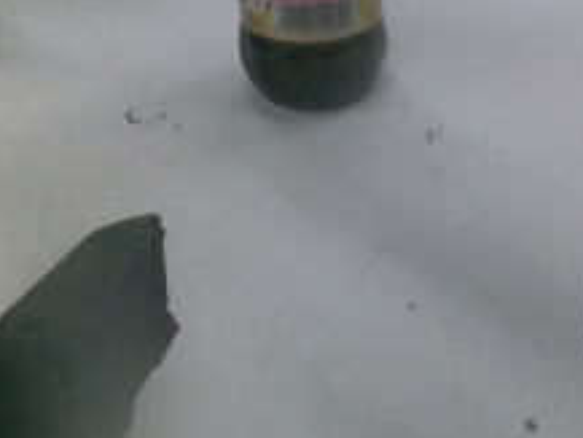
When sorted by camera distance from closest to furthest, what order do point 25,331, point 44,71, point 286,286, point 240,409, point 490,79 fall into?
1. point 25,331
2. point 240,409
3. point 286,286
4. point 490,79
5. point 44,71

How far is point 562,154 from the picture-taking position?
0.221 meters

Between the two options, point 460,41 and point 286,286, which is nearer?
point 286,286

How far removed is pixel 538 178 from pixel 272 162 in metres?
0.102

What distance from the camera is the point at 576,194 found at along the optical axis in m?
0.204

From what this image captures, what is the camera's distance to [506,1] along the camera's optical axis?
0.319 meters

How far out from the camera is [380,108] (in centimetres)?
25.2

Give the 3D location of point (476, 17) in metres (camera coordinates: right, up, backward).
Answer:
(0.100, 0.109, -0.307)

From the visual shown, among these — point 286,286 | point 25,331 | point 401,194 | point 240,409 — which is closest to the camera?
point 25,331

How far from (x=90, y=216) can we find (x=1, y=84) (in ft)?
0.396

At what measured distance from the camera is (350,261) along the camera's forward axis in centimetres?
19.1

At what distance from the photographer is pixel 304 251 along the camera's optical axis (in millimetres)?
196

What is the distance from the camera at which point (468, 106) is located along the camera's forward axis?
250mm

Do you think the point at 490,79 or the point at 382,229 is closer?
the point at 382,229

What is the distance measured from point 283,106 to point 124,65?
9.5 cm

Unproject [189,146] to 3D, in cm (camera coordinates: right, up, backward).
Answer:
(-4.2, 3.0, -24.4)

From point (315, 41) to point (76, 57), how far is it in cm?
14.5

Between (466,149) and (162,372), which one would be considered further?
(466,149)

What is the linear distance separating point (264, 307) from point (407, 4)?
22.1cm

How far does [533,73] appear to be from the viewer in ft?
0.868

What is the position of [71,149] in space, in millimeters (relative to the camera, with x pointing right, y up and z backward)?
(-92, 29, -249)

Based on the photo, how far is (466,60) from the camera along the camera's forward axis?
0.277 meters

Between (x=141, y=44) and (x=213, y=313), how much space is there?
0.187m
